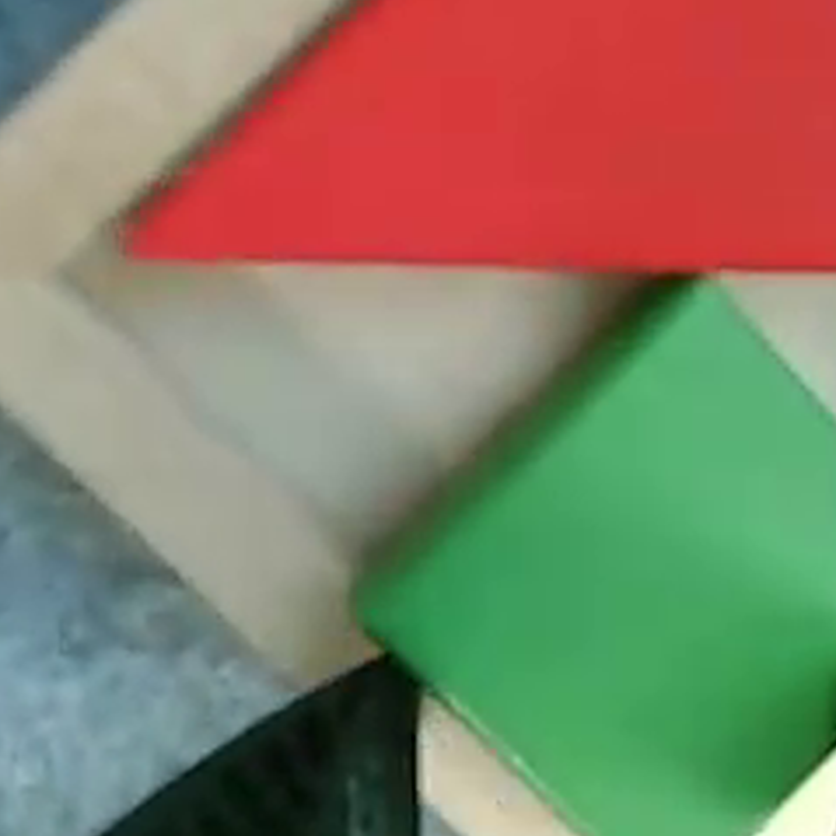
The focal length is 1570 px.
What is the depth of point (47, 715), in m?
0.13
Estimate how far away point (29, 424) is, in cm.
11.6
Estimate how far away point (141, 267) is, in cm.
11.6
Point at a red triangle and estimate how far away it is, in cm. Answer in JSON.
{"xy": [764, 12], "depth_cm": 10.8}
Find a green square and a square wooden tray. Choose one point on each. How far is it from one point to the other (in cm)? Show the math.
Green square: pixel (648, 596), depth ~ 11.8 cm
Square wooden tray: pixel (260, 414), depth ~ 11.9 cm
Gap across the image ~ 3.2 cm
Depth gap = 11.9 - 11.8 = 0.1 cm
Total distance = sqrt(gap across the image**2 + depth gap**2) = sqrt(3.2**2 + 0.1**2) = 3.2 cm
